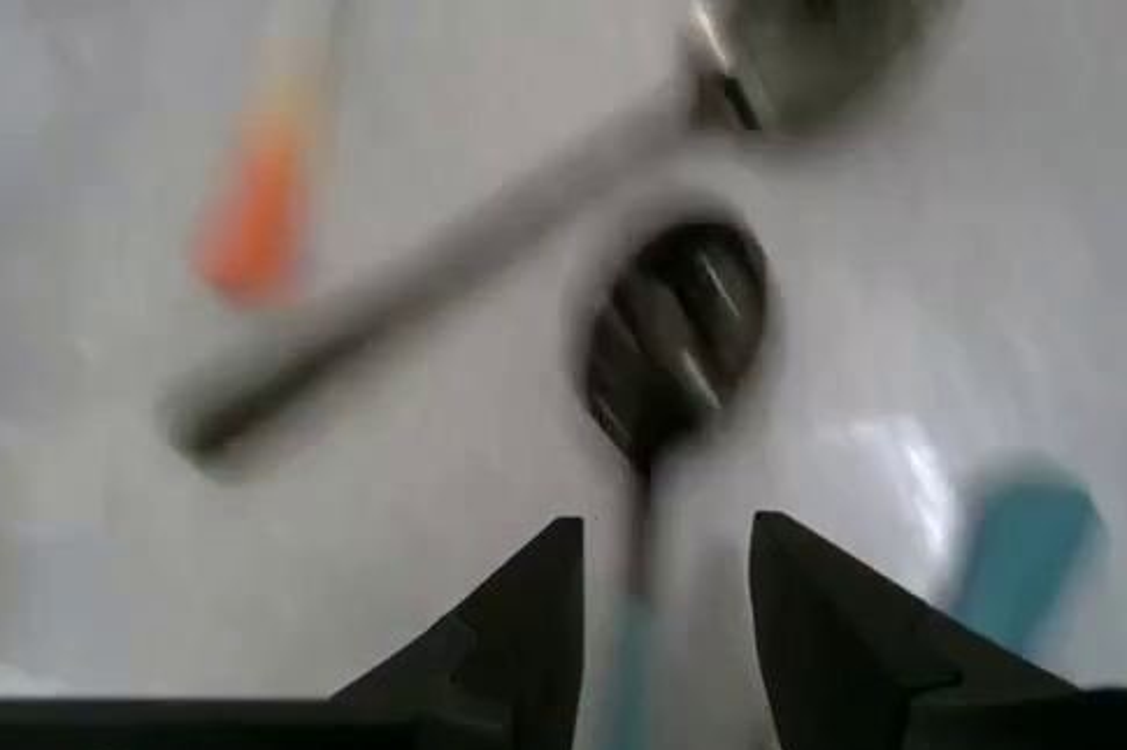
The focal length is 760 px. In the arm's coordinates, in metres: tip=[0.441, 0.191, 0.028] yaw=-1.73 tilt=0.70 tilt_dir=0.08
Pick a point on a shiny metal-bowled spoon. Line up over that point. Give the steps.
Shiny metal-bowled spoon: at (786, 56)
Where the gripper would land: (678, 573)
Error right in the image ≈ 0.025 m
Error up in the image ≈ 0.095 m
Image right, in the arm's axes = (cos(yaw), sin(yaw)) = (cos(-1.73), sin(-1.73)) = (-0.159, -0.987)
Image up, in the arm's axes = (-sin(yaw), cos(yaw)) = (0.987, -0.159)
Move = error right × image right + error up × image up = 0.025 × (-0.159, -0.987) + 0.095 × (0.987, -0.159) = (0.090, -0.040) m
Target = tip + move = (0.441, 0.191) + (0.090, -0.040) = (0.531, 0.151) m
Distance to move = √(0.090² + (-0.040)²) = 0.098 m
Lined up to begin with (within 0.02 m)? 0.098 ≥ 0.02, so no
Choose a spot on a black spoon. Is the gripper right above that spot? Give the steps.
Black spoon: at (682, 316)
Where the gripper would land: (678, 573)
Error right in the image ≈ 0.003 m
Error up in the image ≈ 0.046 m
Image right, in the arm's axes = (cos(yaw), sin(yaw)) = (cos(-1.73), sin(-1.73)) = (-0.159, -0.987)
Image up, in the arm's axes = (-sin(yaw), cos(yaw)) = (0.987, -0.159)
Move = error right × image right + error up × image up = 0.003 × (-0.159, -0.987) + 0.046 × (0.987, -0.159) = (0.045, -0.010) m
Target = tip + move = (0.441, 0.191) + (0.045, -0.010) = (0.486, 0.181) m
Distance to move = √(0.045² + (-0.010)²) = 0.046 m
Lined up (within 0.02 m)? 0.046 ≥ 0.02, so no
